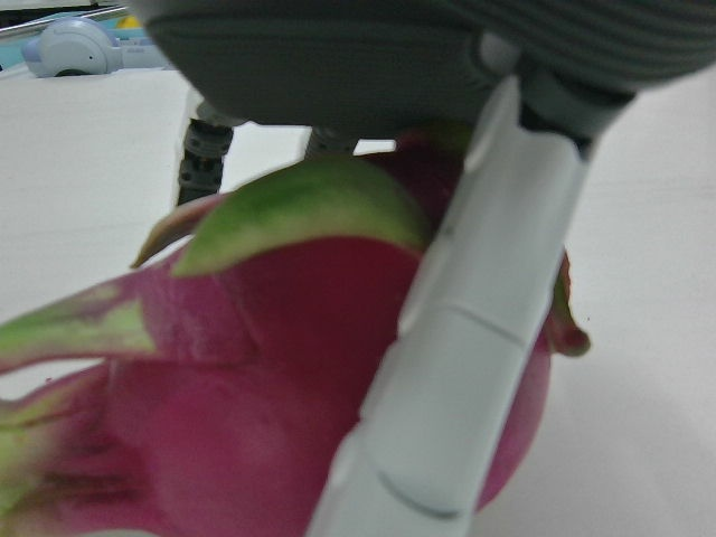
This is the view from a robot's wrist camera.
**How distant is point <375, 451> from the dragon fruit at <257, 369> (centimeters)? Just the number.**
3.0

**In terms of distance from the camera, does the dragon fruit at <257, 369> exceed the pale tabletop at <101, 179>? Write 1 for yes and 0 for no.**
0

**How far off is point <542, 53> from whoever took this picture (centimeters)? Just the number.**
6.6

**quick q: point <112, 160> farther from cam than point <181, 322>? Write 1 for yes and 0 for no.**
1

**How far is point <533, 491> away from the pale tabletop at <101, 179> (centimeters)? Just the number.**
35.6

